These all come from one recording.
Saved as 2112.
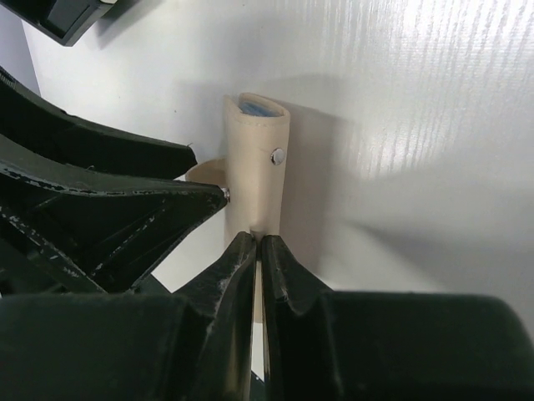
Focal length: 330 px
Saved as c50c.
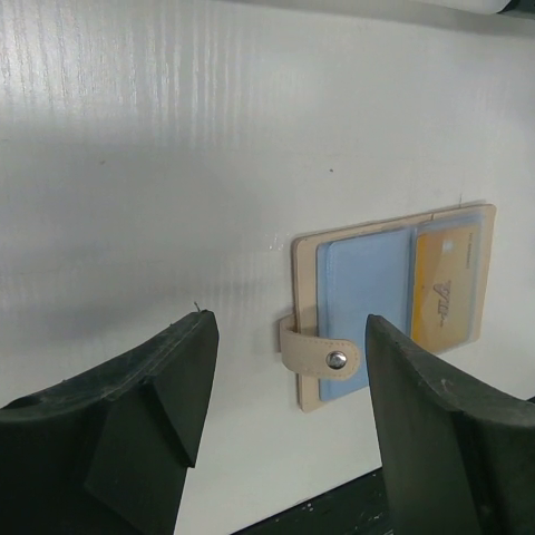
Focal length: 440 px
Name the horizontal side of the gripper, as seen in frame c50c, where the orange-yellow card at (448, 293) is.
right
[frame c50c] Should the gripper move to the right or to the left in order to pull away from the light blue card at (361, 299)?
left
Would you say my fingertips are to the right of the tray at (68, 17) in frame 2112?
yep
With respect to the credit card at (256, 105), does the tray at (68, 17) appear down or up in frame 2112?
up
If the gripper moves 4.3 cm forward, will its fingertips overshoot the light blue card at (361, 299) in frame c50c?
nope
